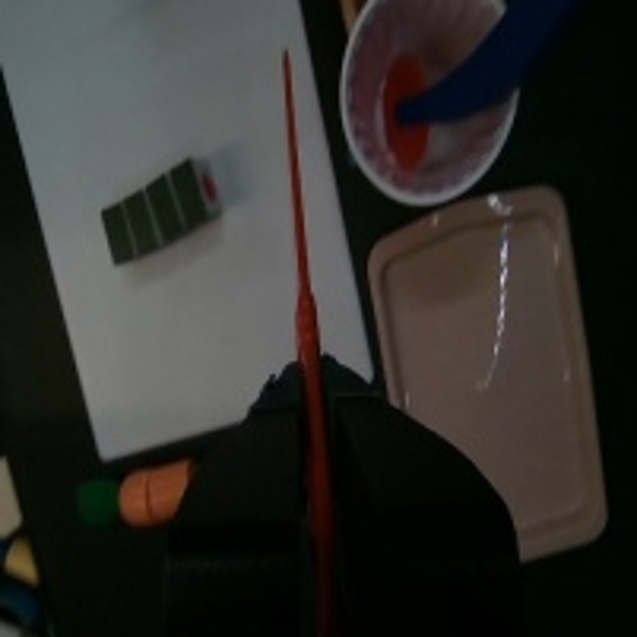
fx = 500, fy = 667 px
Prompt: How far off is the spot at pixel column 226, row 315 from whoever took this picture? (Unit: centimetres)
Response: 43.6 centimetres.

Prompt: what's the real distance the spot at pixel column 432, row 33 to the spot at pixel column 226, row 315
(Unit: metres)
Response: Looks like 0.235 metres.

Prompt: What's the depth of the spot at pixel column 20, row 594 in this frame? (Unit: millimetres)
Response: It's about 476 millimetres away.

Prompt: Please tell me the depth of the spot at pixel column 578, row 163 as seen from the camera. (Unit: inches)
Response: Depth: 15.7 inches.

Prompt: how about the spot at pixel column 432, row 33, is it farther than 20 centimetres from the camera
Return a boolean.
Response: true

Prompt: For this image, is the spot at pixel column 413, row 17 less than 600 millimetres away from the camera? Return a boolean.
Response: true

